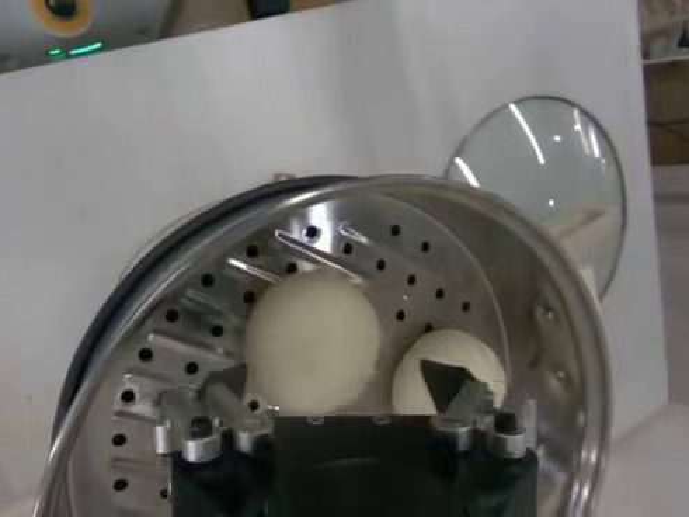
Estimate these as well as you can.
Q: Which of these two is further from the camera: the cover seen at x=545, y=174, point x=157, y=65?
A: cover seen at x=545, y=174
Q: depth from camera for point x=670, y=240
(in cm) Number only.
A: 120.4
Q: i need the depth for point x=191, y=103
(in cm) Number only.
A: 36.2
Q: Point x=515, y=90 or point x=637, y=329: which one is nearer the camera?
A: point x=515, y=90
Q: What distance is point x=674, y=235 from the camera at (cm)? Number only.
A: 121.8
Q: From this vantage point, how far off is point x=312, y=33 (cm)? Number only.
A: 40.0
